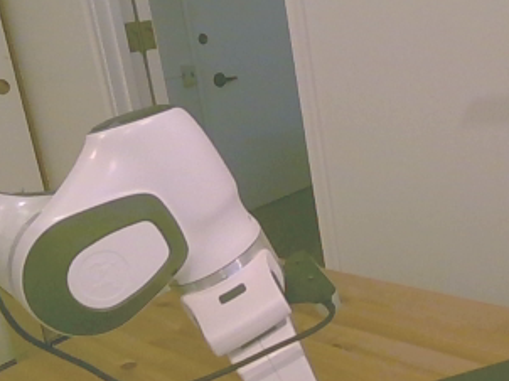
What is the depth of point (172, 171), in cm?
47.9
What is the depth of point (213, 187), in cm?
49.7
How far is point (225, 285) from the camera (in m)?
0.505
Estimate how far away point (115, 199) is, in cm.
45.4
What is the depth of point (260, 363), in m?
0.475
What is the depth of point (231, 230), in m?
0.509
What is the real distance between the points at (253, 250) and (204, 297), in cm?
5.1
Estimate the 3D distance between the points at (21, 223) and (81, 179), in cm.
6.9
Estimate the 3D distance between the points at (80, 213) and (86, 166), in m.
0.041
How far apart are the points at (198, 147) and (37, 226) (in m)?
0.122
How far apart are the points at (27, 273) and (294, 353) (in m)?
0.187
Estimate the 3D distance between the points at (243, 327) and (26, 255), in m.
0.152
